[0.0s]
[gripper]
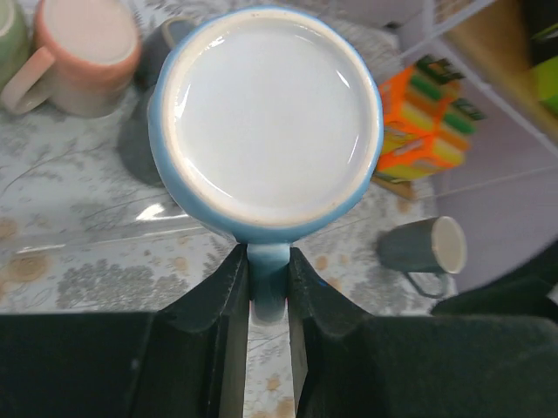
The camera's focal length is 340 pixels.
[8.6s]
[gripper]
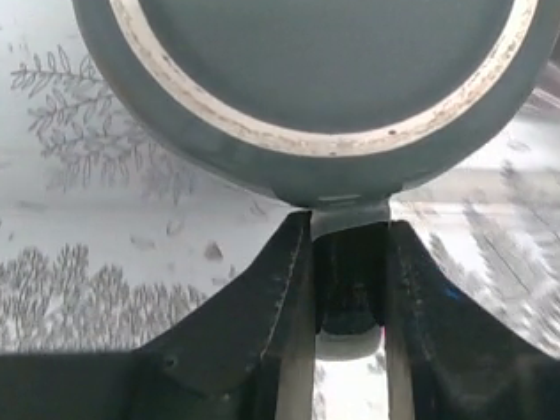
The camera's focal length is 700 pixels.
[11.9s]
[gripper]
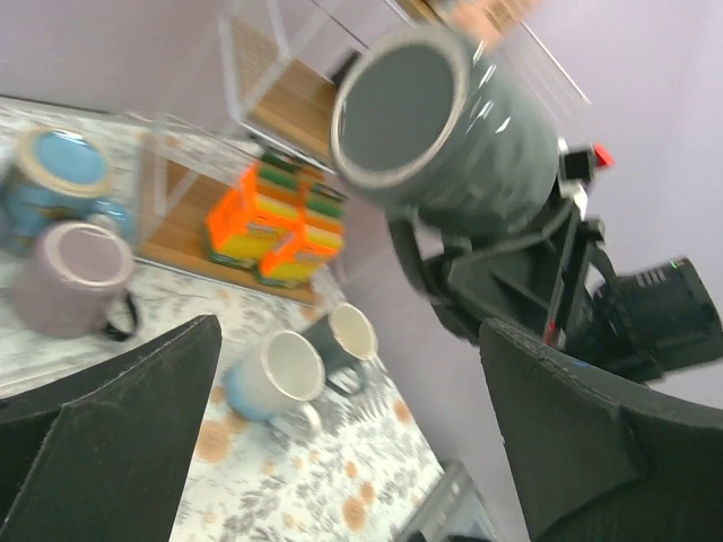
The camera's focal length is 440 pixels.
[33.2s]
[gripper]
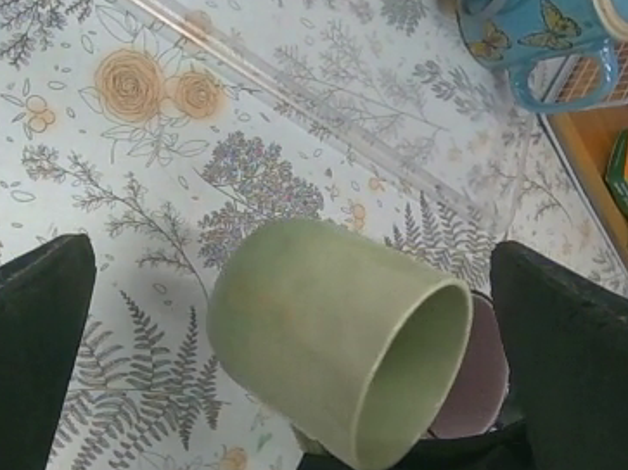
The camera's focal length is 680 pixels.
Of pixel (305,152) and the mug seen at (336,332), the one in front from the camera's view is the mug seen at (336,332).
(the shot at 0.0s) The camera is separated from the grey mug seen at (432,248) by 47.6 cm.
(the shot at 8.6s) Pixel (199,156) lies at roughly 11.1 cm from the camera.
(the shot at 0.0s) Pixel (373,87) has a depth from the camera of 11.5 cm.
